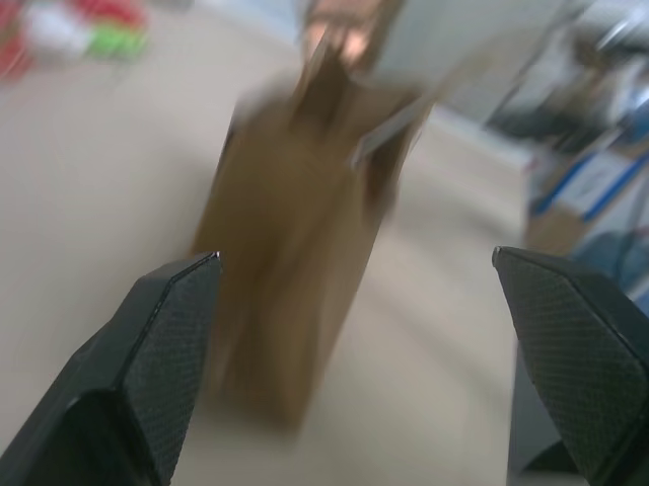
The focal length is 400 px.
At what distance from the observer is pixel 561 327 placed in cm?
7.6

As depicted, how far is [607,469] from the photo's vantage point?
0.213 feet

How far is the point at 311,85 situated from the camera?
17.9cm

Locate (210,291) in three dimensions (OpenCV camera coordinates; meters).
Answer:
(-0.027, 0.011, 0.096)

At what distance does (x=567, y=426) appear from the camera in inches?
2.92

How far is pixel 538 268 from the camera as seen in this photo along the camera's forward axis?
0.278 ft

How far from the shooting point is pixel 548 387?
0.080 m

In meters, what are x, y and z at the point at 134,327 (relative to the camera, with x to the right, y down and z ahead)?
(-0.030, 0.013, 0.063)

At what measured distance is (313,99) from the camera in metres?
0.177

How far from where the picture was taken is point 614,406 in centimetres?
6.3

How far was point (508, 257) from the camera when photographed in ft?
0.327

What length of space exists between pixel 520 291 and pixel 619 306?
2.5 cm

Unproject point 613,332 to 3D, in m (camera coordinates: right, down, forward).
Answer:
(0.046, 0.014, 0.063)
